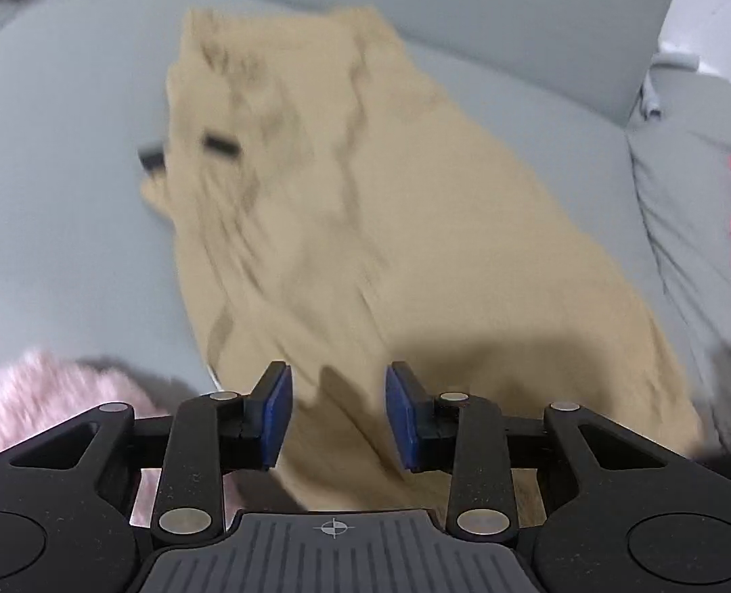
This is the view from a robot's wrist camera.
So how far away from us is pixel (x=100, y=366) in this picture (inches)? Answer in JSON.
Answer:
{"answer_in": 9.5}
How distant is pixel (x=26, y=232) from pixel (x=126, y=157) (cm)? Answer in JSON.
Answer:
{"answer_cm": 9.9}
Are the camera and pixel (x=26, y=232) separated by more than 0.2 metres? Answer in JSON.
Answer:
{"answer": true}
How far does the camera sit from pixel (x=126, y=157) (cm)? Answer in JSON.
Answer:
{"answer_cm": 33.7}
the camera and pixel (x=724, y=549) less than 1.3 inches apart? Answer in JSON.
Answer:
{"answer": false}
